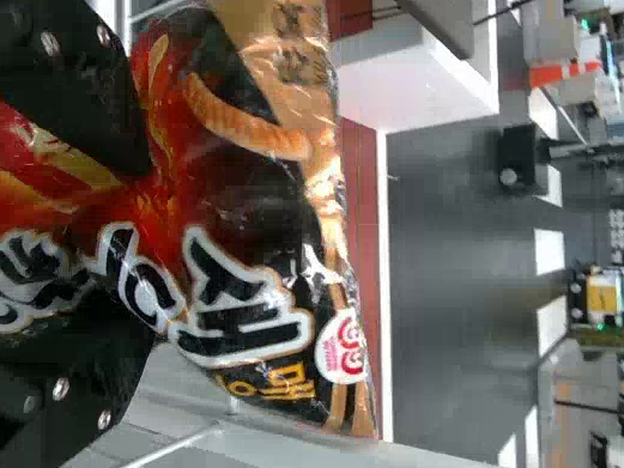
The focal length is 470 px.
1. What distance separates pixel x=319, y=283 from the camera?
0.141m
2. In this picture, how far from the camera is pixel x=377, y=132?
2.383m
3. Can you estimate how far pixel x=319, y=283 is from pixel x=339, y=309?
0.011m
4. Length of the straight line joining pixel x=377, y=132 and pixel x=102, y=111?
2.342m
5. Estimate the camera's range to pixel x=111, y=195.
0.152m
